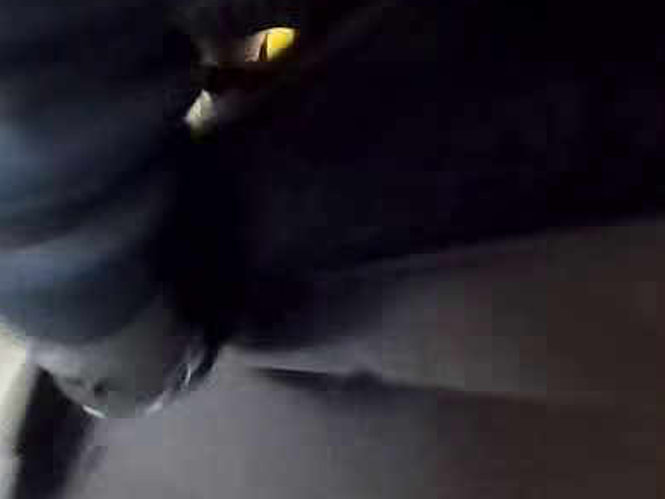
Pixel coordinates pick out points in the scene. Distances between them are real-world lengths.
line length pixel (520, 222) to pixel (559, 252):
7 millimetres.
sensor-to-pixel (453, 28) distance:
83 millimetres.
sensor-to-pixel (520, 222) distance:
77 millimetres.
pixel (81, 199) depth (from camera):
71 millimetres.
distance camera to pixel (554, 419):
71 millimetres.
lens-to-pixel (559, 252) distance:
73 millimetres.
